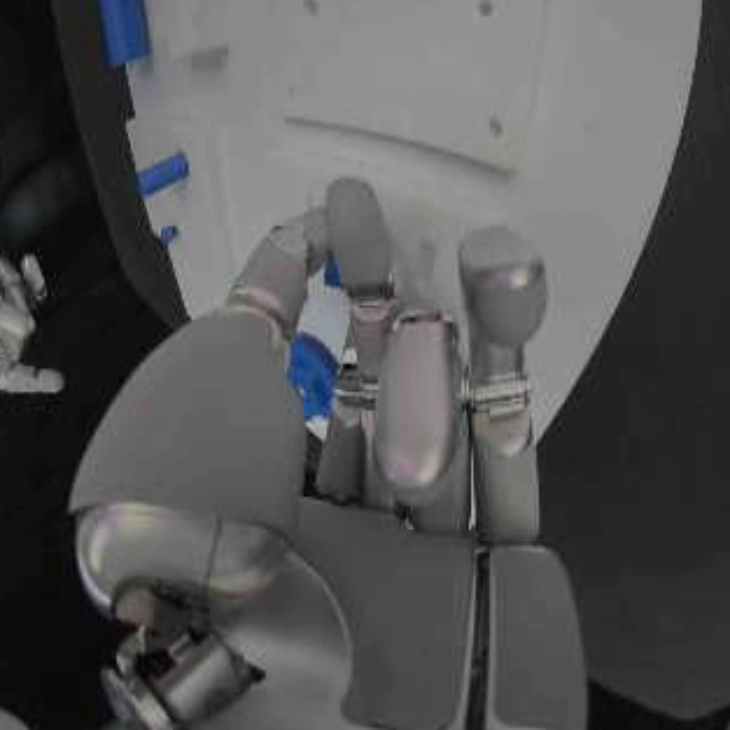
(1) Figure out whether point x=281, y=176 or point x=40, y=211 is nearer the camera.
A: point x=281, y=176
B: point x=40, y=211
Solution: A
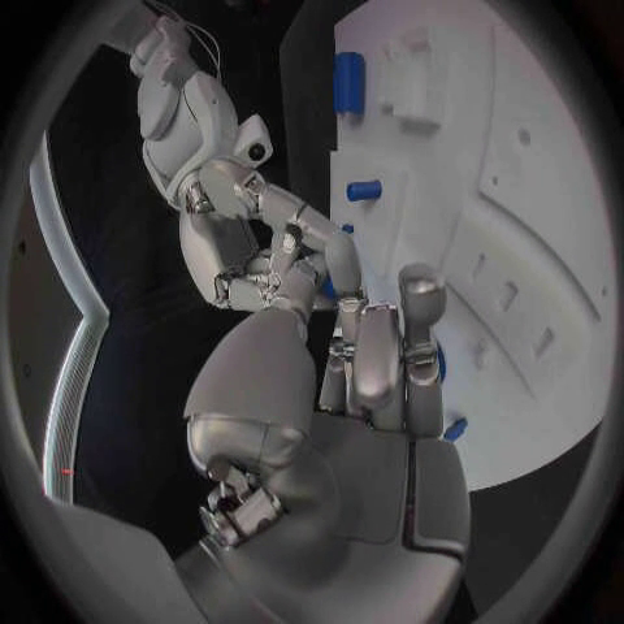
(2) Figure out whether point x=190, y=328 or point x=459, y=356 is nearer the camera.
A: point x=459, y=356
B: point x=190, y=328
Solution: A
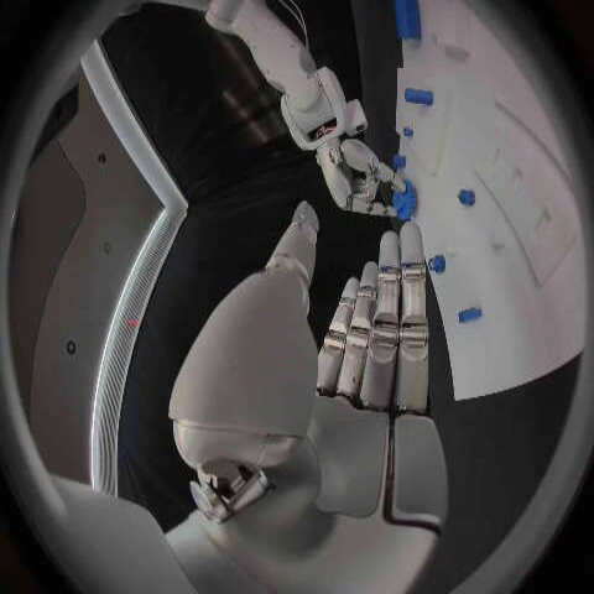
(3) Figure out whether point x=209, y=185 or point x=215, y=133 is nearer the camera.
A: point x=209, y=185
B: point x=215, y=133
Solution: B
